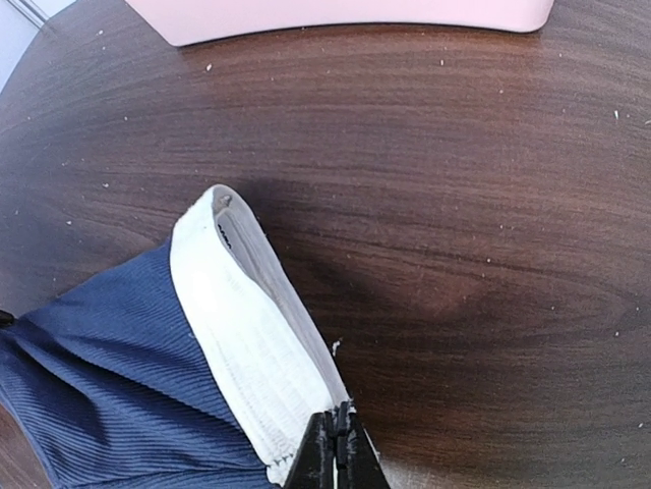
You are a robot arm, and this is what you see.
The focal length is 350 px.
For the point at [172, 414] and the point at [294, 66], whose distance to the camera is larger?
the point at [294, 66]
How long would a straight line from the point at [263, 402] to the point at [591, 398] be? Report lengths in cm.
13.9 cm
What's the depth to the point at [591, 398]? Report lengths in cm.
11.0 cm
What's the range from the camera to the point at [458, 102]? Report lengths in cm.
16.3 cm
